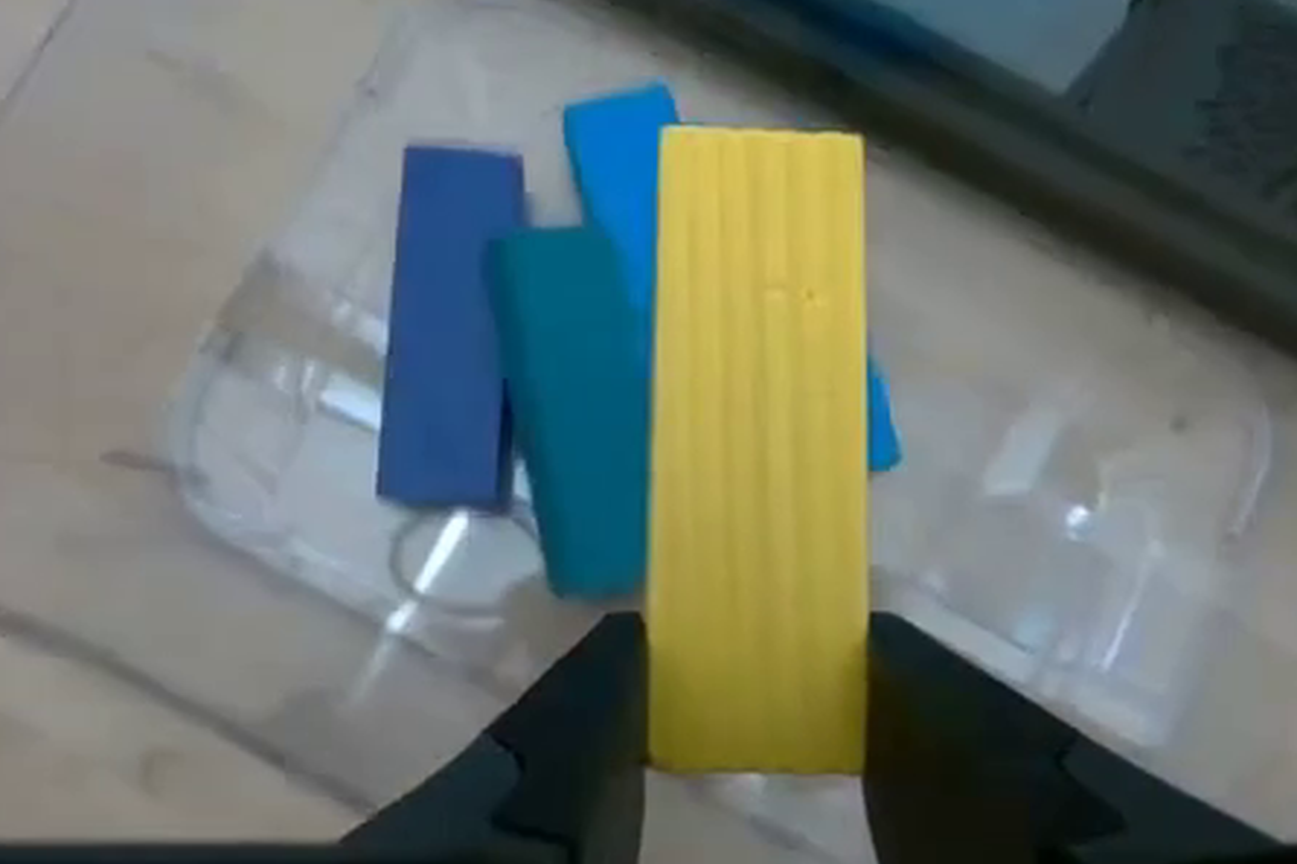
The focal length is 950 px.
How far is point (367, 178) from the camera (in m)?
0.215
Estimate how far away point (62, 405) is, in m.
0.206
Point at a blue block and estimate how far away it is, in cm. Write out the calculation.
Pixel: (446, 469)
Edges: (442, 504), (465, 149)
Span in pixels = sqrt((465 - 442)^2 + (504 - 149)^2) = 356 px
Real span ≈ 7.5 cm
Distance from the camera = focal length * real span / span in pixels = 950 * 7.5 / 356 = 20.0 cm
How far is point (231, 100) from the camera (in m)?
0.216
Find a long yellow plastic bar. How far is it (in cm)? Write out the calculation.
Pixel: (757, 600)
Edges: (753, 768), (770, 131)
Span in pixels = sqrt((770 - 753)^2 + (768 - 131)^2) = 637 px
Real span ≈ 7.2 cm
Distance from the camera = focal length * real span / span in pixels = 950 * 7.2 / 637 = 10.7 cm
